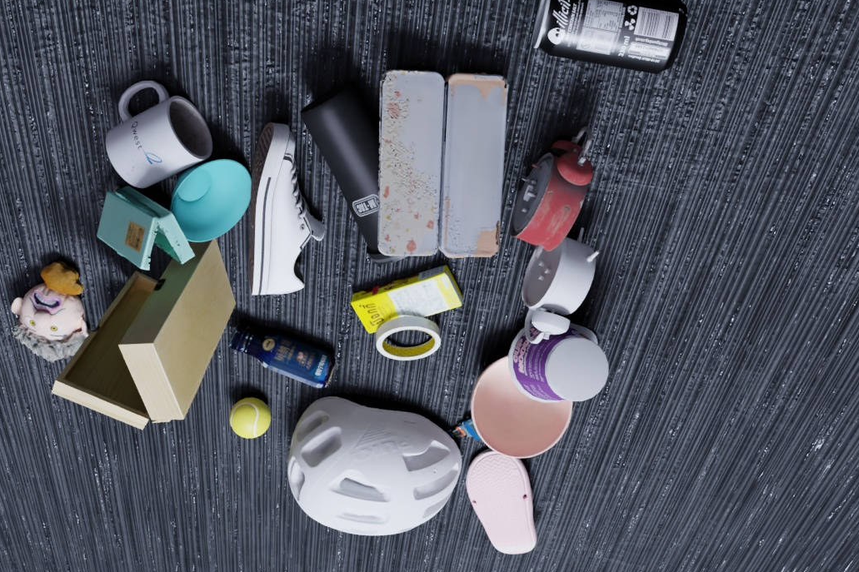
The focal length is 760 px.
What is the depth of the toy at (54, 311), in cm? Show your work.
Opposite edges: (54, 261), (53, 362)
Actual span across the line of sight ~ 15.2 cm
Span in pixels = sqrt((54 - 53)**2 + (362 - 261)**2) = 101 px
Depth = focal length * actual span / span in pixels = 760 * 15.2 / 101 = 114.4 cm
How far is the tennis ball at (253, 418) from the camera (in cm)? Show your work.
Opposite edges: (229, 418), (271, 418)
Actual span across the line of sight ~ 6.9 cm
Span in pixels = 271 - 229 = 42 px
Depth = focal length * actual span / span in pixels = 760 * 6.9 / 42 = 124.9 cm
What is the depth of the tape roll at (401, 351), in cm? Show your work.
Opposite edges: (374, 338), (441, 338)
Actual span across the line of sight ~ 9.6 cm
Span in pixels = 441 - 374 = 67 px
Depth = focal length * actual span / span in pixels = 760 * 9.6 / 67 = 108.9 cm
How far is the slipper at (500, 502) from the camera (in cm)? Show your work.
Opposite edges: (490, 451), (512, 554)
Actual span across the line of sight ~ 18.0 cm
Span in pixels = sqrt((512 - 490)**2 + (554 - 451)**2) = 105 px
Depth = focal length * actual span / span in pixels = 760 * 18.0 / 105 = 130.3 cm
